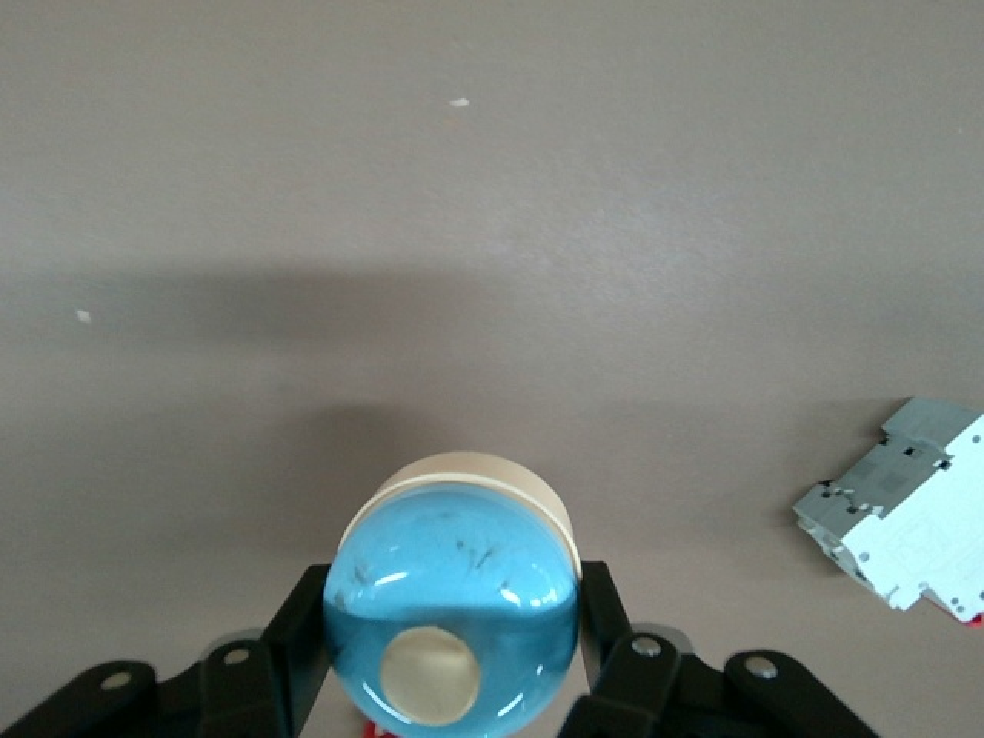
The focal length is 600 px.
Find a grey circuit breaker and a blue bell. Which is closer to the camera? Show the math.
Grey circuit breaker: pixel (909, 523), depth: about 22.5 cm
Blue bell: pixel (451, 615), depth: about 11.6 cm
Comparison: 11.6 < 22.5
Closer: blue bell
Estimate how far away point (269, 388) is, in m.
0.235
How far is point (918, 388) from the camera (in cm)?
25.2
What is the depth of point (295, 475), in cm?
24.0
